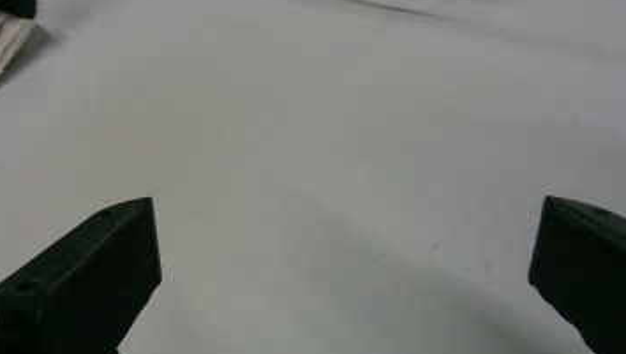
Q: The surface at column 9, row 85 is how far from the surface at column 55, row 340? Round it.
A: 38 cm
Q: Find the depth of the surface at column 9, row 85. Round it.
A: 34 cm
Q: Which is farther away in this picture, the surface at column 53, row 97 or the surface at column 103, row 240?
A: the surface at column 53, row 97
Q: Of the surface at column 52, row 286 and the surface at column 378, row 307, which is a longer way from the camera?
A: the surface at column 378, row 307
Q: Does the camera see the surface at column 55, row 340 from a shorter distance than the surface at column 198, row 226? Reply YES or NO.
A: YES
